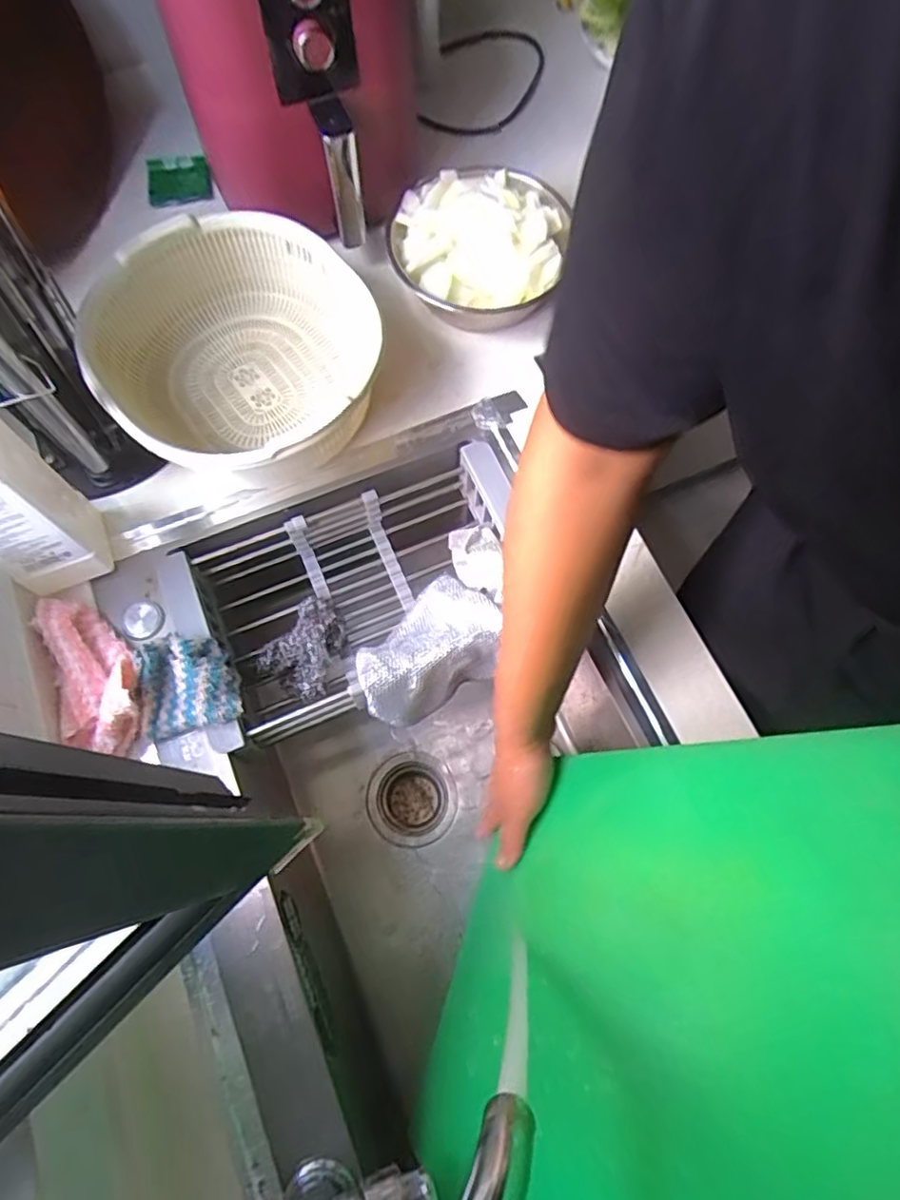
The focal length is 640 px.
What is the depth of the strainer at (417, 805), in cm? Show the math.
Opposite edges: (411, 751), (411, 847)
Actual size ≈ 12.1 cm
Apparent size = 847 − 751 = 96 px
Depth = focal length × actual size ÷ apparent size = 640 × 12.1 ÷ 96 = 80.7 cm
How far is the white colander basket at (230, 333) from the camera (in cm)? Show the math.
Opposite edges: (74, 345), (383, 345)
Actual size ≈ 31.8 cm
Apparent size = 383 − 74 = 309 px
Depth = focal length × actual size ÷ apparent size = 640 × 31.8 ÷ 309 = 65.9 cm
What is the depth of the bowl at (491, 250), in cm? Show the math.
Opposite edges: (386, 246), (566, 246)
Actual size ≈ 20.6 cm
Apparent size = 566 − 386 = 180 px
Depth = focal length × actual size ÷ apparent size = 640 × 20.6 ÷ 180 = 73.2 cm
